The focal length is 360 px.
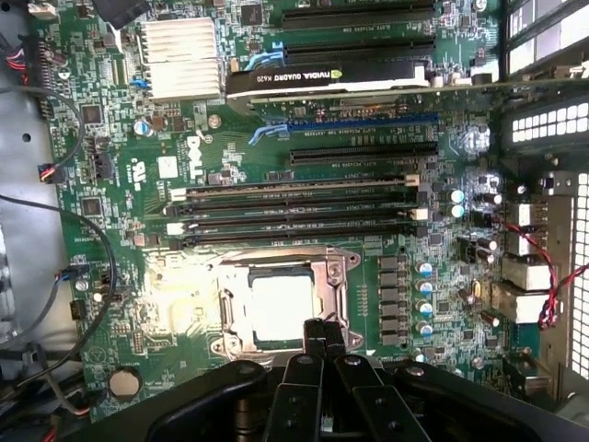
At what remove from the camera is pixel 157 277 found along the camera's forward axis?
24.2cm

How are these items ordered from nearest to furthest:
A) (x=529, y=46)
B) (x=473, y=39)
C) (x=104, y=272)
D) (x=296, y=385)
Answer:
(x=296, y=385), (x=529, y=46), (x=473, y=39), (x=104, y=272)

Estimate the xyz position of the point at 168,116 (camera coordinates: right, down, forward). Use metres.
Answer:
(-0.079, -0.069, 0.228)

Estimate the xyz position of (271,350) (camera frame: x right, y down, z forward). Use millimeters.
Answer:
(-15, 83, 240)

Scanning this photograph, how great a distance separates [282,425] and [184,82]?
0.655ft

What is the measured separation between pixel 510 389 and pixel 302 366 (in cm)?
21.4

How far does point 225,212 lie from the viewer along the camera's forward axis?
233 millimetres

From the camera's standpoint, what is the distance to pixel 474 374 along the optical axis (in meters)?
0.247

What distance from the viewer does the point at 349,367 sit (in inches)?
4.14

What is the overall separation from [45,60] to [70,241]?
11.4cm

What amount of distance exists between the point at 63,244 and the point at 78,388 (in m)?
0.105

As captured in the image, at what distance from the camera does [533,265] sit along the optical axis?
0.686 ft

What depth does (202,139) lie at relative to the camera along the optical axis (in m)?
0.230

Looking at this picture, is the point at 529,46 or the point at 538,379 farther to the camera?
the point at 538,379

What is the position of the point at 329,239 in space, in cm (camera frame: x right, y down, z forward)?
(2.3, 1.0, 23.6)

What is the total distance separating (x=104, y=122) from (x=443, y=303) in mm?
250

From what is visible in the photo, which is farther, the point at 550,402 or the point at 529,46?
the point at 550,402

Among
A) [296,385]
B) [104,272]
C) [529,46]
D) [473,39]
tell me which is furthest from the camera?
[104,272]

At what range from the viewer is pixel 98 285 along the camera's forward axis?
9.60 inches

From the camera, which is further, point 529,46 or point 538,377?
point 538,377

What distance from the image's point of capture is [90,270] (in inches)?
9.56

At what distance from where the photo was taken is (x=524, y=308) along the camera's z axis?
0.210 m

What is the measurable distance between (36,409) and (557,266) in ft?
1.216
